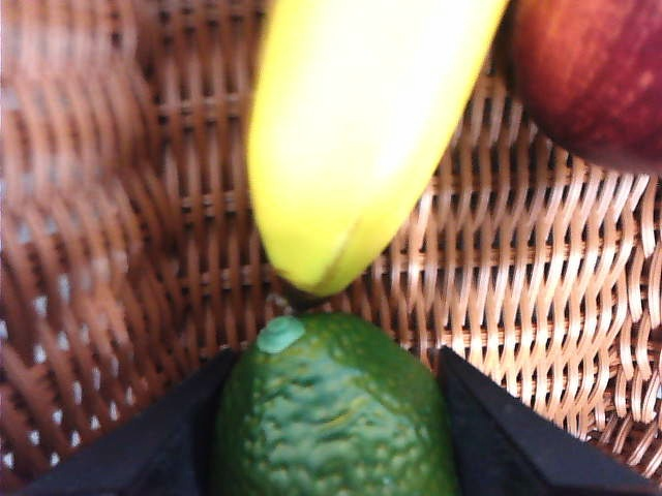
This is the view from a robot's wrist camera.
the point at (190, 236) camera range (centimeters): 11.9
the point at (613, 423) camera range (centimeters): 14.9
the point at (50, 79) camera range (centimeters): 8.8
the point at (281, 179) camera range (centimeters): 8.3
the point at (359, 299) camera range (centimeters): 13.0
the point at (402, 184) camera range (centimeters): 8.5
